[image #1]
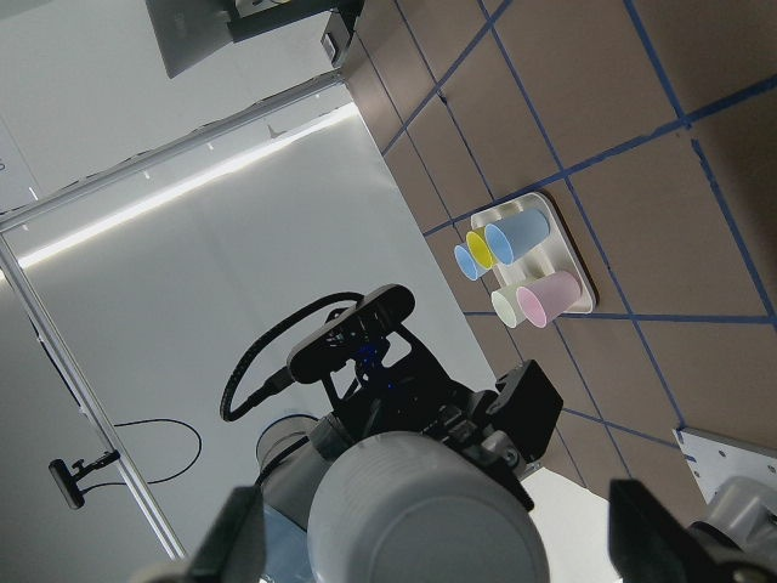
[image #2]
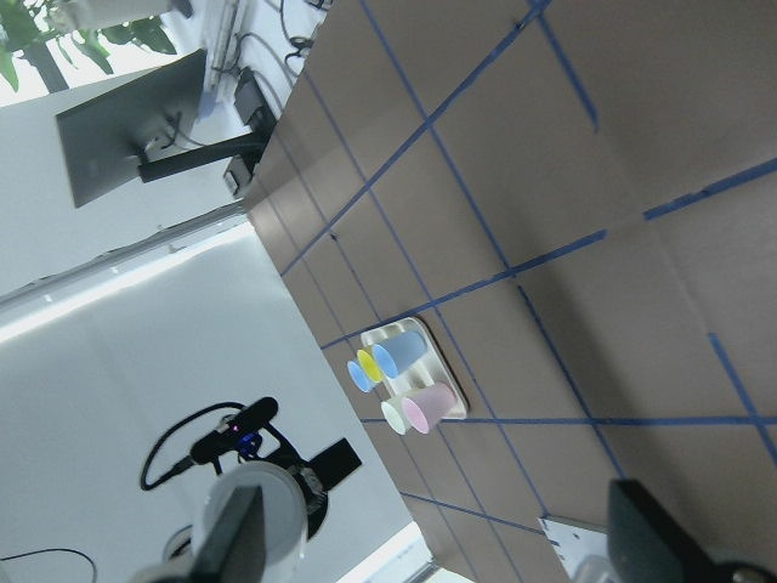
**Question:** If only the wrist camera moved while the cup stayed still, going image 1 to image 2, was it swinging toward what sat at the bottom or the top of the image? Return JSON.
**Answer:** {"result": "the top"}

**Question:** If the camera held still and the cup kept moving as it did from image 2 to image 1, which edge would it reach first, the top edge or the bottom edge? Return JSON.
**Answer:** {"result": "the top edge"}

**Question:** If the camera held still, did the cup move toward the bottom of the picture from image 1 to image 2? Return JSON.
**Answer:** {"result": "yes"}

